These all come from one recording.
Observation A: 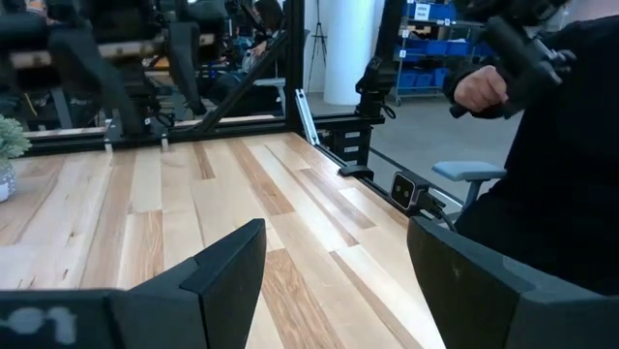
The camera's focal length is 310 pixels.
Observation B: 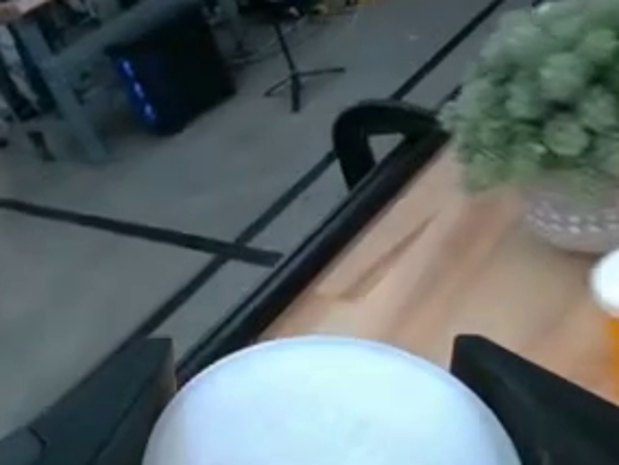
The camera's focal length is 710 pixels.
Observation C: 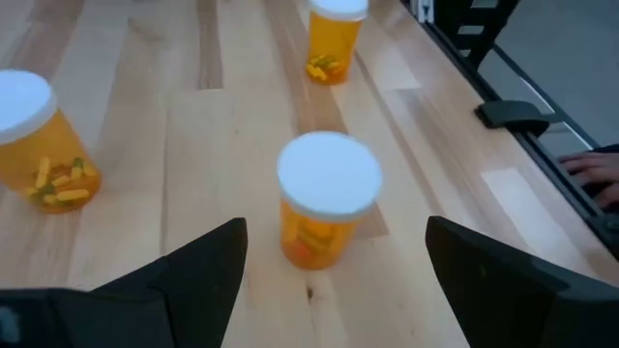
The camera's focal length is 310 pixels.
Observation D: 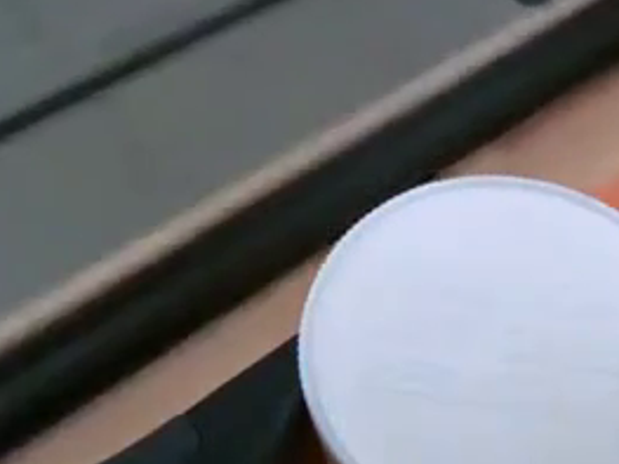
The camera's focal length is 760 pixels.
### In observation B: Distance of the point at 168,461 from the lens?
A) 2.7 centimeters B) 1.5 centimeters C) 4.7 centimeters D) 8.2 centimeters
D

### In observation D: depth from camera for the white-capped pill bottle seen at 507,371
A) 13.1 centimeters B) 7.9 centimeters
B

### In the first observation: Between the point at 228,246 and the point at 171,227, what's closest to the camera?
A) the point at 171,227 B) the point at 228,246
B

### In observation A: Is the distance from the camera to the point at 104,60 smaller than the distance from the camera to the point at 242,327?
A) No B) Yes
A

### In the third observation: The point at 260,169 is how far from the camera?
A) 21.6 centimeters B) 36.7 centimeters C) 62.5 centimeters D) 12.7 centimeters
A

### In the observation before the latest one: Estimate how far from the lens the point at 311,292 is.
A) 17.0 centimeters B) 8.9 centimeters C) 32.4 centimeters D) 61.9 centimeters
A

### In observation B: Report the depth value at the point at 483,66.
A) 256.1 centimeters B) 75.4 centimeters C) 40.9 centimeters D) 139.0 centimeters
C

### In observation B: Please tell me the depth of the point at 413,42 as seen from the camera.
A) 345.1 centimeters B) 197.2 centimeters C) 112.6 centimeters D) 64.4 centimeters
A

